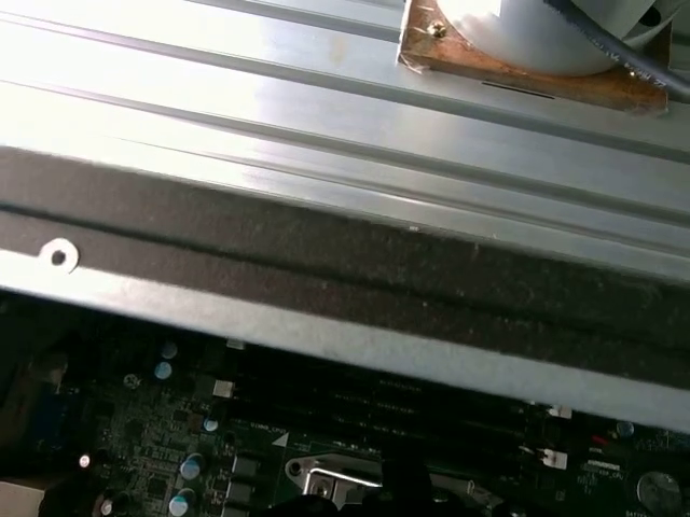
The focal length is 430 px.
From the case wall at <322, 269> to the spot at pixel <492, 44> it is 0.241 meters.
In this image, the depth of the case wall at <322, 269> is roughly 0.055 meters.
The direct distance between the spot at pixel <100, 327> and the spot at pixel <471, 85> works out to 0.240 meters.
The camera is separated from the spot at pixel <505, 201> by 0.240 meters.
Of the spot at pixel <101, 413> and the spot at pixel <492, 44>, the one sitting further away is the spot at pixel <492, 44>.
